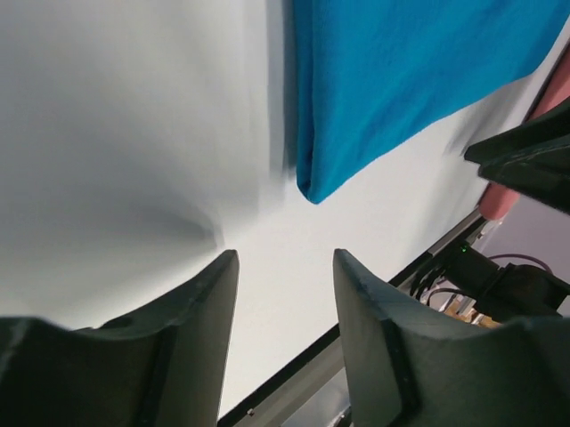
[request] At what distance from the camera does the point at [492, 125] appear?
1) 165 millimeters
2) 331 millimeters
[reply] 2
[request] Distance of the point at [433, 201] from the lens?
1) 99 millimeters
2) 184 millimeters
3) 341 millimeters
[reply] 3
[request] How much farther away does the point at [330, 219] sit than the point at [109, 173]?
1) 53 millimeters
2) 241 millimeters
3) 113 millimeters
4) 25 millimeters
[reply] 3
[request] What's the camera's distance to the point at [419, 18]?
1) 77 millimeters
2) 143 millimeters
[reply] 2
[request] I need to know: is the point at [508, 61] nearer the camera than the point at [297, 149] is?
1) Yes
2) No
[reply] 2
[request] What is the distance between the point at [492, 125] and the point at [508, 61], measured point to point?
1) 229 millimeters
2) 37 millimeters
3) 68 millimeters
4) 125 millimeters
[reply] 4
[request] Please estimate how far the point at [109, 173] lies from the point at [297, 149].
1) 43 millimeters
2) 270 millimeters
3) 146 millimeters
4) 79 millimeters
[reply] 4
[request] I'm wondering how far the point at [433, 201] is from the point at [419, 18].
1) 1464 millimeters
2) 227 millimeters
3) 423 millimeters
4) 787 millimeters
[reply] 2
